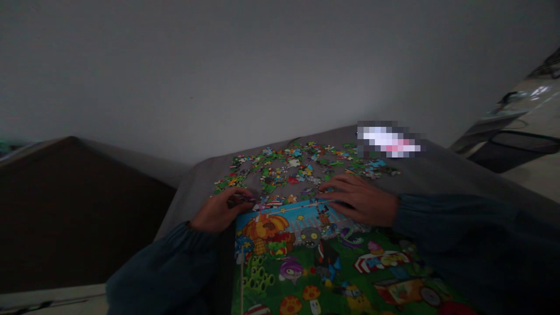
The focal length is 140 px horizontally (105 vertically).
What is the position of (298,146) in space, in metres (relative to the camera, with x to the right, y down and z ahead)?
(0.047, -0.049, 0.450)

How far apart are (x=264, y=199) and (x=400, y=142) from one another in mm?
384

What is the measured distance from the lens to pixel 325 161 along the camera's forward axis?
0.383m

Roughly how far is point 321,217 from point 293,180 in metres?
0.121

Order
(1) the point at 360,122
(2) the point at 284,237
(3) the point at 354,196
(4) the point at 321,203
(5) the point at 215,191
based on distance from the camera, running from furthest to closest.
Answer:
(1) the point at 360,122 → (5) the point at 215,191 → (4) the point at 321,203 → (2) the point at 284,237 → (3) the point at 354,196

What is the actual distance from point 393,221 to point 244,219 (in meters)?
0.257

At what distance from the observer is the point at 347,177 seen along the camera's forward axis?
262 mm

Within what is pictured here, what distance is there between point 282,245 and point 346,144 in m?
0.359

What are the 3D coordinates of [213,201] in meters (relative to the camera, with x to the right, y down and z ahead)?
(-0.127, 0.104, 0.252)

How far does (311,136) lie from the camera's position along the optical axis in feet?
1.582

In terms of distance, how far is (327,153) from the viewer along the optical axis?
40.5cm

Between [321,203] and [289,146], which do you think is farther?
[289,146]

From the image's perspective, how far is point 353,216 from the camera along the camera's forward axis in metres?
0.234

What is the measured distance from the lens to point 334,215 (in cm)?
26.4

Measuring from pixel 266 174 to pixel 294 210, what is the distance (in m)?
0.143

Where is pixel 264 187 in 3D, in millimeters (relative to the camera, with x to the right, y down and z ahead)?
(-48, 98, 351)

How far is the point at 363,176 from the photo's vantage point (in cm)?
32.1

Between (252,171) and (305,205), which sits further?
(252,171)

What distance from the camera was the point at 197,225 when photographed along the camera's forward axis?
22.0cm

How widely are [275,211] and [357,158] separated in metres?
0.267

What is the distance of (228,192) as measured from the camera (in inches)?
10.77

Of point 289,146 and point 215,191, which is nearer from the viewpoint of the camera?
point 215,191

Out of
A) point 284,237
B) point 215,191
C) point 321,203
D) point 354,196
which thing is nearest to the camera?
point 354,196
